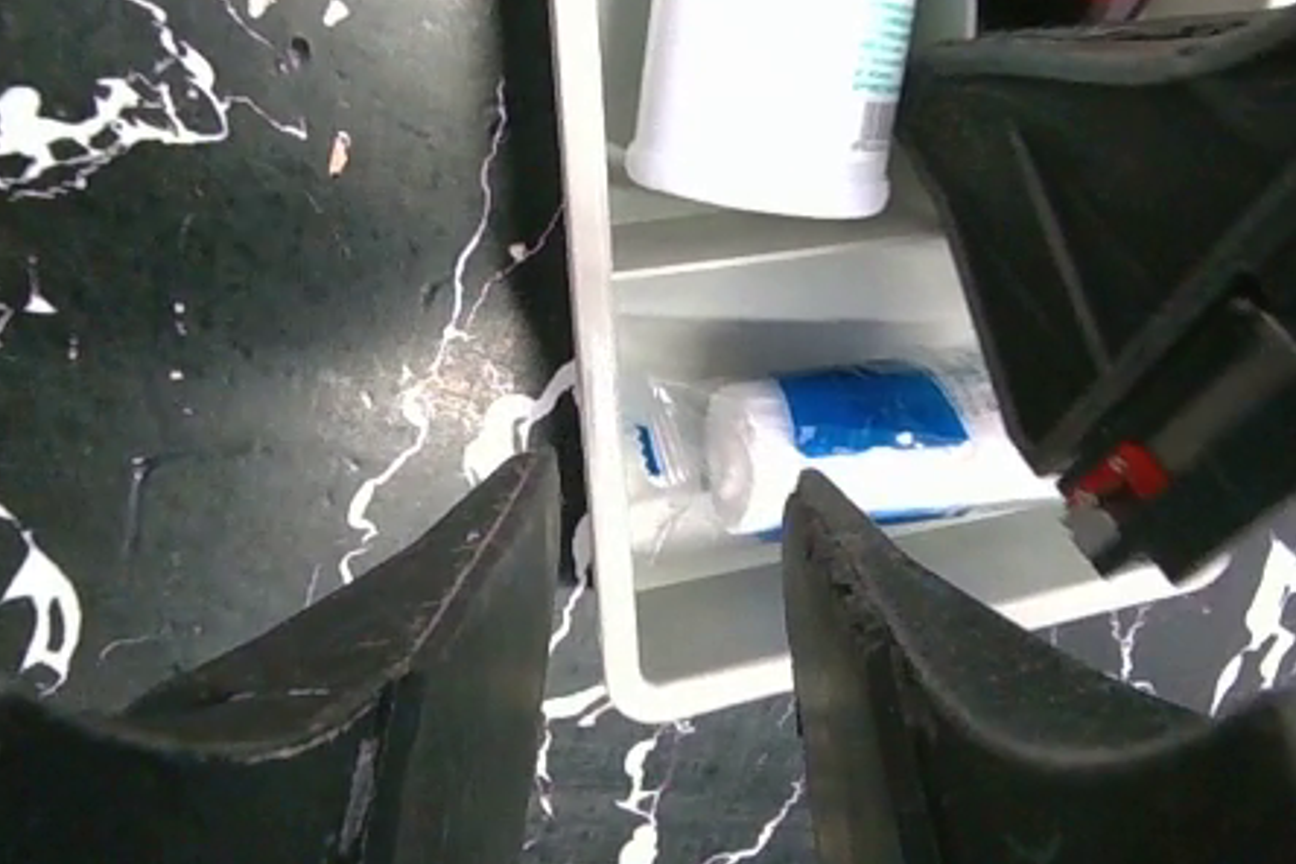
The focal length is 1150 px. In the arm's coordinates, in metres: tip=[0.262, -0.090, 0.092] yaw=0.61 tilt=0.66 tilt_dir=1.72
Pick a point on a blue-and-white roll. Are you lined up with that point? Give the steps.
Blue-and-white roll: pixel (862, 433)
Going straight down, the gripper lands at: (579, 377)
Offset right in the image: about 0.056 m
Offset up in the image: about -0.019 m
Image right, in the arm's axes = (cos(yaw), sin(yaw)) = (cos(0.61), sin(0.61)) = (0.820, 0.573)
Image up, in the arm's axes = (-sin(yaw), cos(yaw)) = (-0.573, 0.820)
Move = offset right * image right + offset up * image up = 0.056 * (0.820, 0.573) + (-0.019) * (-0.573, 0.820) = (0.057, 0.017) m
New position = tip + move = (0.262, -0.090) + (0.057, 0.017) = (0.319, -0.073) m
Length of the move = sqrt(0.057^2 + 0.017^2) = 0.059 m
Lined up (within 0.02 m)? 0.059 >= 0.02, so no
